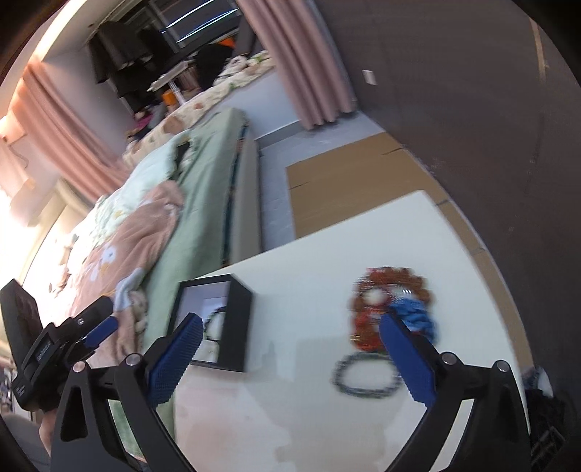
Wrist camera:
The nearer to the camera, of the spot at 357,178 and the spot at 359,216, is the spot at 359,216.
The nearer to the camera, of the spot at 327,418 and the spot at 260,104, is the spot at 327,418.
The nearer to the camera, of the spot at 389,361 and the spot at 352,64, is the spot at 389,361.
The spot at 331,373 has a depth from the camera of 212 mm.
The spot at 352,64 and the spot at 389,361 sit about 1552 mm from each other.
